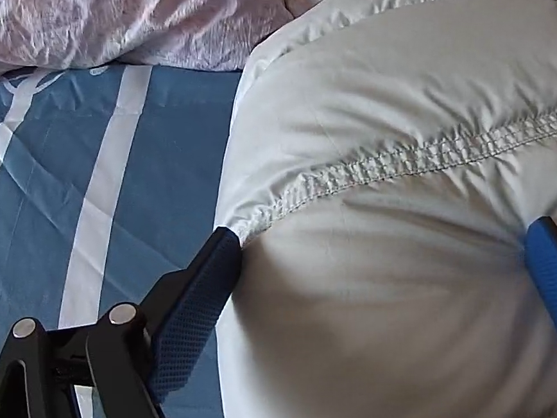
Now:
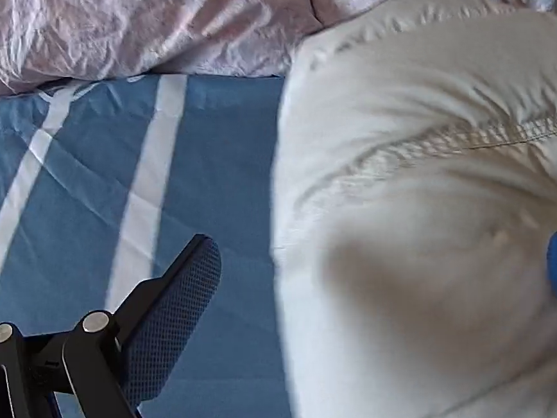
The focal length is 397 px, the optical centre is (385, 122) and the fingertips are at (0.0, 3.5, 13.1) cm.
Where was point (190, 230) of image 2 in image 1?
[141, 243]
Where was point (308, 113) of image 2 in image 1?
[254, 117]
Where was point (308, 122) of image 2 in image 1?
[253, 127]
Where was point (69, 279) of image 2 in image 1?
[25, 290]
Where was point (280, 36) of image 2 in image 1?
[246, 28]
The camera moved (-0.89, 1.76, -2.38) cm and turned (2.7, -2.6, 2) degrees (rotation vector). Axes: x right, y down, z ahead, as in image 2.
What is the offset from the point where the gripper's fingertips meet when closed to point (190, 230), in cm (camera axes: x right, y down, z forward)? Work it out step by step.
In image 1: (141, 243)
Lens distortion: too large to triangulate
Depth by eye: about 22.8 cm
Right of the camera: about -12.7 cm
Down from the camera: about 7.0 cm
From the fingertips = (right, down, depth) - fingertips = (-12.7, 7.0, 22.8) - (0.0, 3.5, 13.1) = (-12.7, 3.5, 9.7) cm
If I closed now, would that point be between the fingertips? no
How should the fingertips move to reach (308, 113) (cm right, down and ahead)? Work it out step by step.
In image 1: (254, 117)
Lens distortion: small
With the camera's turn undone = (254, 117) rotated by (-2.7, 2.6, -2) degrees = (274, 140)
Shift in x = 274 - 308 = -34 px
Pixels from centre = 274 - 385 = -111 px
Depth = (focal length * move right - pixels from centre * move ahead) / shift = (397 * (-0.89) - (-111) * (-2.38)) / (-34) = (-353.33 - 264.18) / (-34) = -617.51 / (-34) = 18.2 cm
Right of the camera = (x - centre x) * depth / focal length = (308 - 385) * 18.2 / 397 = -3.5 cm
Down from the camera = (y - centre y) * depth / focal length = (113 - 122) * 18.2 / 397 = -0.4 cm
From the fingertips = (right, down, depth) - fingertips = (-3.5, -0.4, 18.2) - (0.0, 3.5, 13.1) = (-3.5, -3.9, 5.1) cm
If I closed now, would that point be between the fingertips? no
